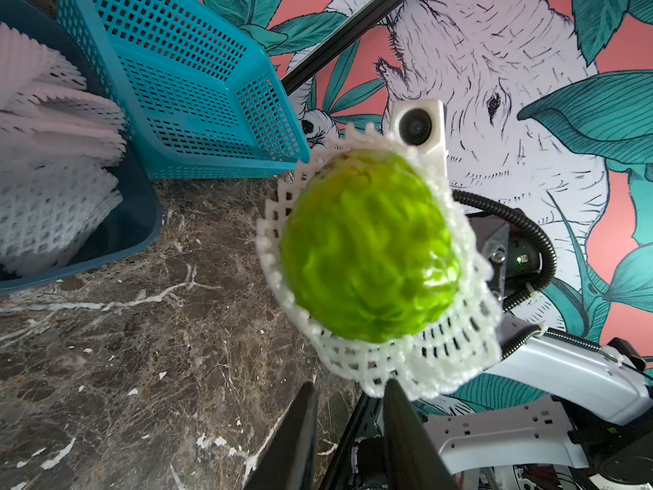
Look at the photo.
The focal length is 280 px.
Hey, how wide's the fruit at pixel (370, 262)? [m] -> about 0.06 metres
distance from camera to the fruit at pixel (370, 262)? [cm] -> about 9 centimetres
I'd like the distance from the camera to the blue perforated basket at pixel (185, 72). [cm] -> about 48 centimetres
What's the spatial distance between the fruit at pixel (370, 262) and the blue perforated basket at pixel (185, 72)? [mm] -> about 567 millimetres
